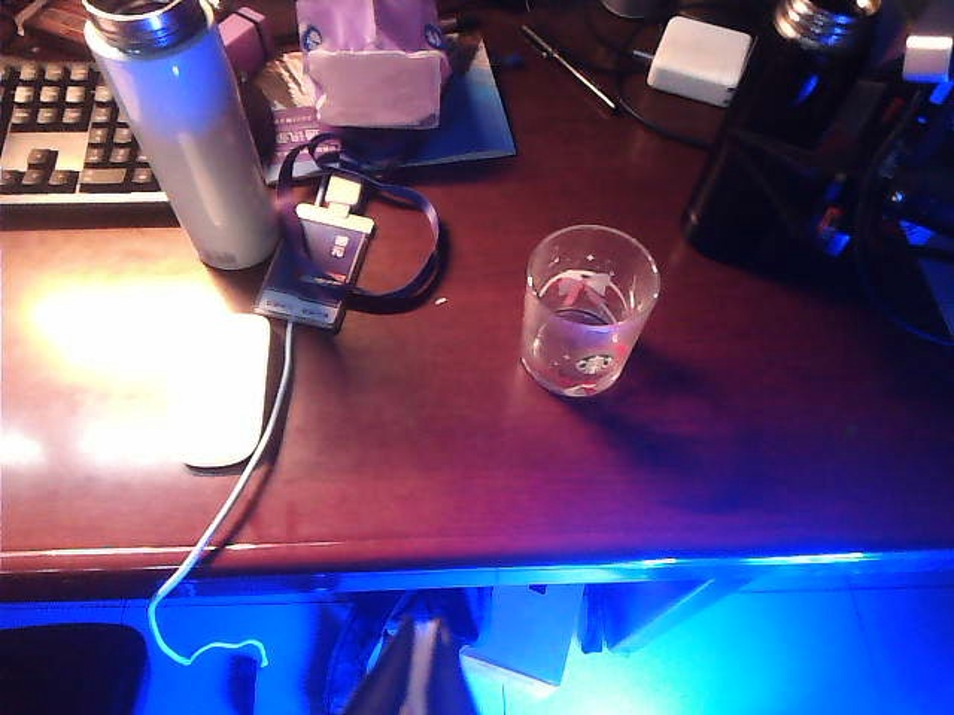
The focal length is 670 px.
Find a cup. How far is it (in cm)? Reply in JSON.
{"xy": [589, 312], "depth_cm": 45.9}
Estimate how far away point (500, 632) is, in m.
0.985
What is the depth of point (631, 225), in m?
0.541
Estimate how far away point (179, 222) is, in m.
0.484
